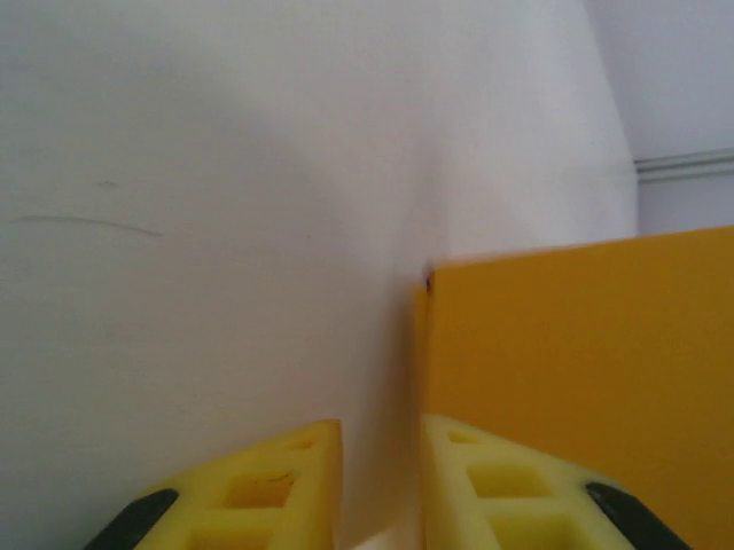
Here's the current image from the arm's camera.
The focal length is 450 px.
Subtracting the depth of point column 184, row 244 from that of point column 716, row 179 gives 0.62 meters.
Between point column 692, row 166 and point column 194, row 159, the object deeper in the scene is point column 692, row 166.
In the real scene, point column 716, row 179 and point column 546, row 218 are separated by 0.63 meters, point to point.
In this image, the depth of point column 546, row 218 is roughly 0.27 meters.
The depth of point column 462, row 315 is 0.13 meters.
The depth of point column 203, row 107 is 0.08 meters.
